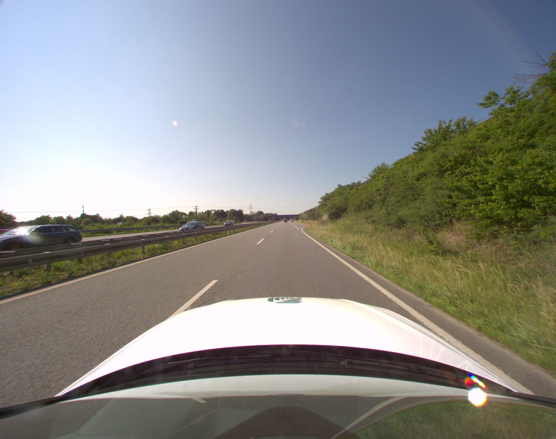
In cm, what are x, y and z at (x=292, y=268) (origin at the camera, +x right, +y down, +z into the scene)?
(34, 153, 641)

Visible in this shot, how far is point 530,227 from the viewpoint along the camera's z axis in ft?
19.0

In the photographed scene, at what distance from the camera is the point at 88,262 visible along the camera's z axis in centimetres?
799

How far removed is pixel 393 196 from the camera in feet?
41.8

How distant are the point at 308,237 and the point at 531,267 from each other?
13.4 meters

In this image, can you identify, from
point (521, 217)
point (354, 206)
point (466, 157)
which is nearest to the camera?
point (521, 217)

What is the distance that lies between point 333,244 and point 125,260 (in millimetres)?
9516

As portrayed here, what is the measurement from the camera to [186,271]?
636cm

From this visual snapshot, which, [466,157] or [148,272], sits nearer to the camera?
[148,272]

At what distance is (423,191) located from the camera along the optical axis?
10.8 metres

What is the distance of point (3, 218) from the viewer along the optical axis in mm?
18238

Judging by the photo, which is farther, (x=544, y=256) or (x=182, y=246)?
(x=182, y=246)

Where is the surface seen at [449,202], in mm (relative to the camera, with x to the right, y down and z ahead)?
(6992, -639, 8692)

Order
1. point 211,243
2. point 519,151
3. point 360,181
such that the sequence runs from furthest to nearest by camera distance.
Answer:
point 360,181 > point 211,243 > point 519,151

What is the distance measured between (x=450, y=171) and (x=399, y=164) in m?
6.64

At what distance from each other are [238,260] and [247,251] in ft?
7.57

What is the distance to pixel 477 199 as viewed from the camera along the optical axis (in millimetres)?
7588

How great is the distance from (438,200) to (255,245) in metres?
9.44

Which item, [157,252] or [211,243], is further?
[211,243]

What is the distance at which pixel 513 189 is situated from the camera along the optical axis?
5.94 m

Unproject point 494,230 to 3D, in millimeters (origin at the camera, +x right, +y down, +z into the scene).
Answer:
(7139, 409, 6992)

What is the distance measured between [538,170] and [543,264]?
3.53 meters

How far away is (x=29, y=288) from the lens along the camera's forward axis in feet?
16.3
